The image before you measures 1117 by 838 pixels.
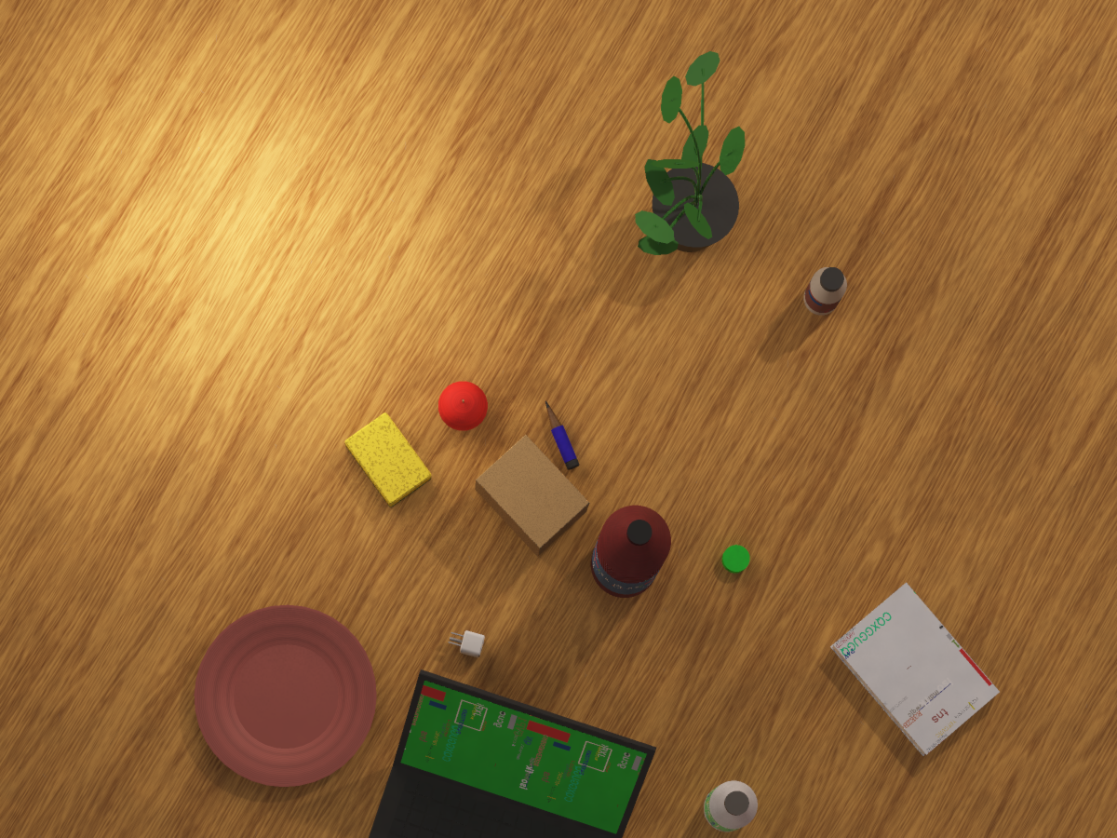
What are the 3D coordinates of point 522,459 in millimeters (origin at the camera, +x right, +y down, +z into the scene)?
(-46, 52, 4008)

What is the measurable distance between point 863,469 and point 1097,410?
0.32 metres

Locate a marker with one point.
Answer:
(562, 440)

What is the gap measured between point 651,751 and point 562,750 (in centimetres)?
11.6

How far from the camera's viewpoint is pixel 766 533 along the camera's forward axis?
4087 mm

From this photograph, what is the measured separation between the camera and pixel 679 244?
4053 millimetres

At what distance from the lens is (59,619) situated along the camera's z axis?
4.03 metres

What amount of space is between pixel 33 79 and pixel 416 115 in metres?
0.51

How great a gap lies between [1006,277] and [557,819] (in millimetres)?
937

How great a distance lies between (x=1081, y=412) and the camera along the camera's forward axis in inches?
162.67

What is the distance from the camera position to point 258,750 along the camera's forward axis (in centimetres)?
400.5

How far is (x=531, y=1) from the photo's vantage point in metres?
4.20

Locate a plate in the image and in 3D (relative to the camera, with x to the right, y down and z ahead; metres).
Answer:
(285, 696), at (-0.352, 0.357, 4.022)

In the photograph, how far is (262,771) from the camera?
3993mm

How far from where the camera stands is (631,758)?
3885 millimetres

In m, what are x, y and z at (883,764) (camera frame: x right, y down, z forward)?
(0.421, 0.448, 4.041)
